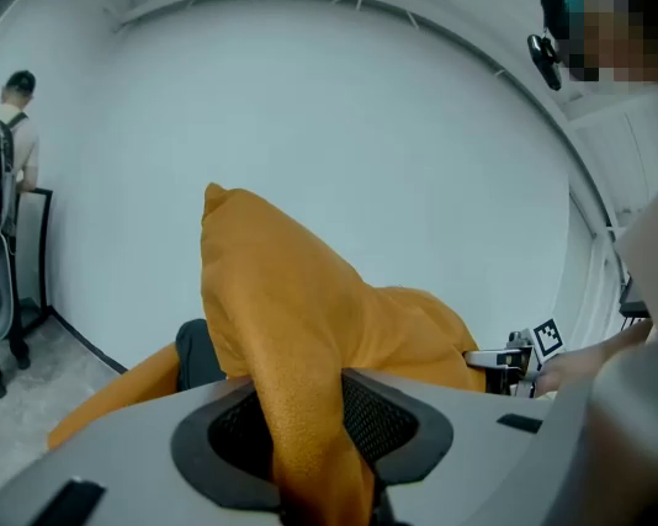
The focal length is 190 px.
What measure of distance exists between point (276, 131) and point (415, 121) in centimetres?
61.0

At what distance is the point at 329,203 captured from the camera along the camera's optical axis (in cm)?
67.2

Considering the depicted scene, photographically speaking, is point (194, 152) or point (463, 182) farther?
point (463, 182)

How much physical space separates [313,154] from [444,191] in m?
0.559

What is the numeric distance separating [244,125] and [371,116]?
52.6 centimetres

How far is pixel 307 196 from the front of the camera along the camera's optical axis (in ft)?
2.172

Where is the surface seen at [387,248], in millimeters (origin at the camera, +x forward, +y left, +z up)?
(697, -221, 57)

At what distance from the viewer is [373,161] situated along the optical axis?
689 millimetres

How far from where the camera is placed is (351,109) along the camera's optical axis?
68.0 cm

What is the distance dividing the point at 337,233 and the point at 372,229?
13.5cm

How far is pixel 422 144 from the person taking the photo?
2.342 feet

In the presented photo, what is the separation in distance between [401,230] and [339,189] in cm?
28.1

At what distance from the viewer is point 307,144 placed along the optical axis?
660 millimetres

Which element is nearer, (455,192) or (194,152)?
(194,152)

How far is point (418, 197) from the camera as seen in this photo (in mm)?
709

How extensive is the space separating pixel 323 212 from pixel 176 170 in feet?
2.104

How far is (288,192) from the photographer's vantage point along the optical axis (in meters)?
0.653

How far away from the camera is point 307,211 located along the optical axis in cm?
66.3

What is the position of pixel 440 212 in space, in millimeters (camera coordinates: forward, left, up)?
(722, -465, 215)

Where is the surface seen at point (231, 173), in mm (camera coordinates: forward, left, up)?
(623, 366, 354)
